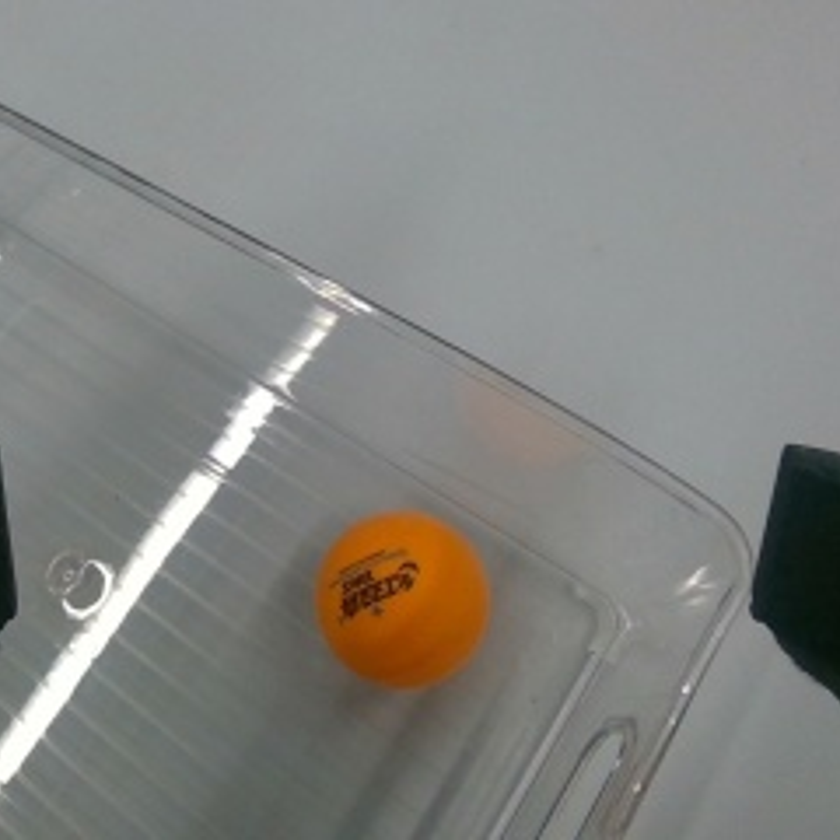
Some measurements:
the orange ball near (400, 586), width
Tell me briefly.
roughly 1.5in

